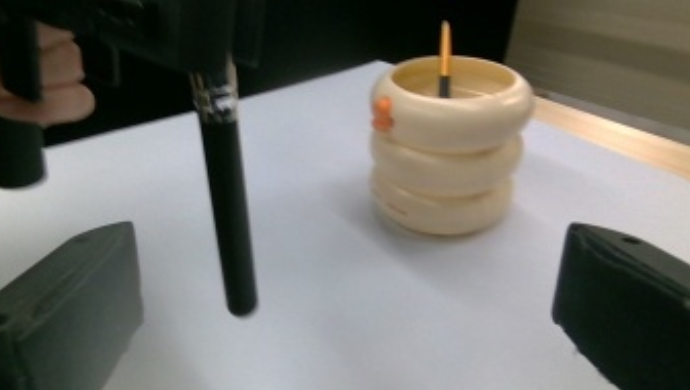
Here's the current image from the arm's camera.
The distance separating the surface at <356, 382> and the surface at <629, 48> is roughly 4.8 feet.
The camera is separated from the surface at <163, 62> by 0.4 feet.
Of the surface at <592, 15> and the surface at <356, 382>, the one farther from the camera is the surface at <592, 15>.
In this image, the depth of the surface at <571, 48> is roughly 4.8 feet.
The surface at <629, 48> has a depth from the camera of 4.4 feet.
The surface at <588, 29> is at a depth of 4.6 feet.
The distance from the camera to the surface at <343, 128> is 1.5 feet.
